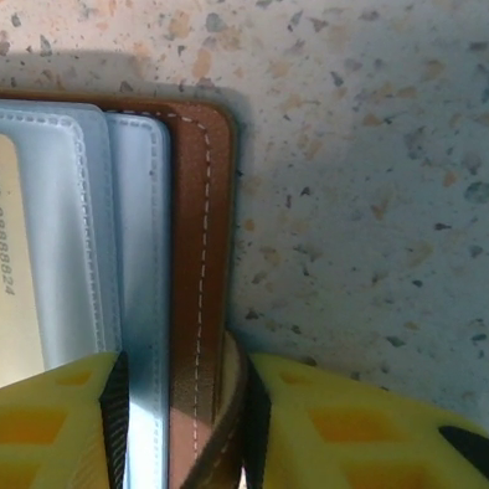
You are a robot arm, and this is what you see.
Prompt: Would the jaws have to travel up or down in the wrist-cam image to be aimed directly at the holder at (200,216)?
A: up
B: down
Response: A

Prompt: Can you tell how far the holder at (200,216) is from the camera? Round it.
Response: 3 inches

